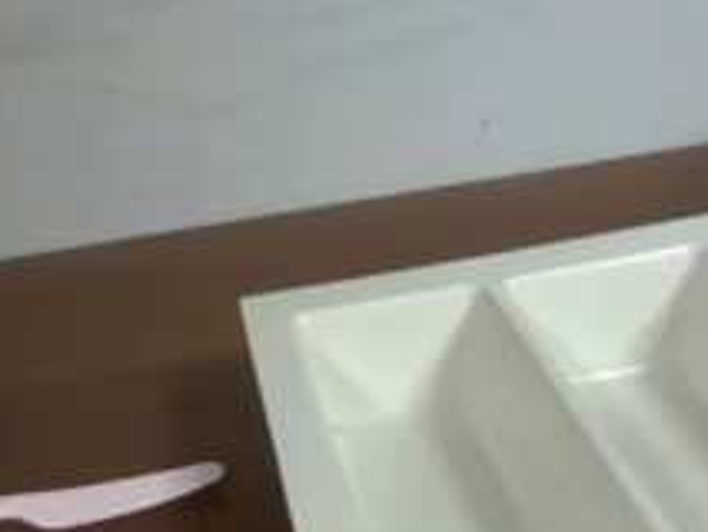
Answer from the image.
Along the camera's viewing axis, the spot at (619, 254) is 43 centimeters out.
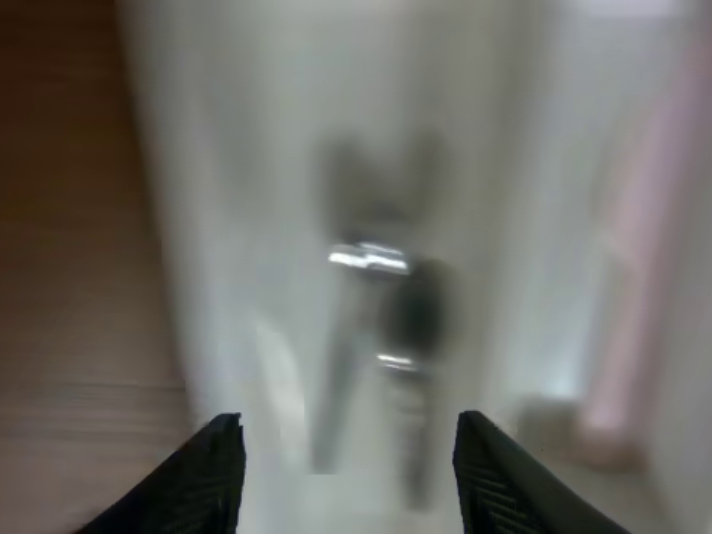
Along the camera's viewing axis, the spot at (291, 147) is 17 centimeters out.
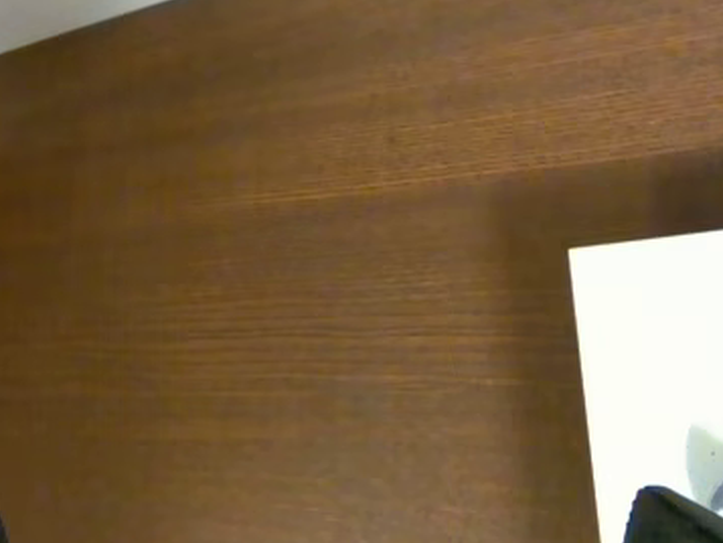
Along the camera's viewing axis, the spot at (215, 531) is 36 centimeters out.
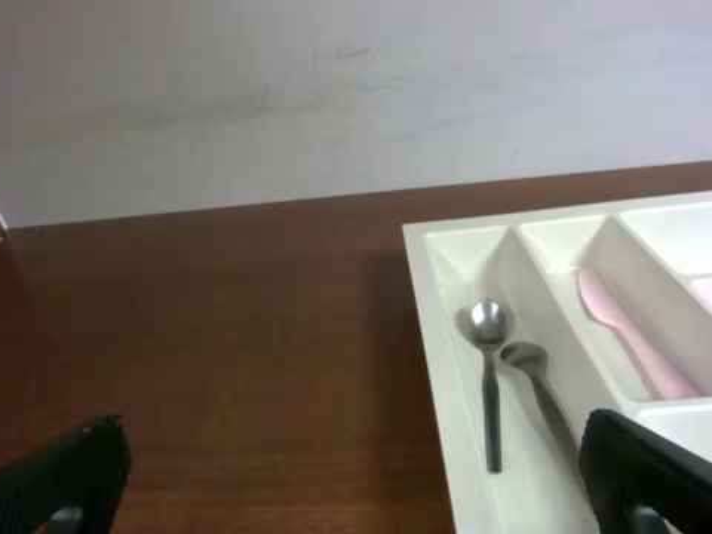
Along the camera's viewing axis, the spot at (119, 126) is 60 centimeters out.
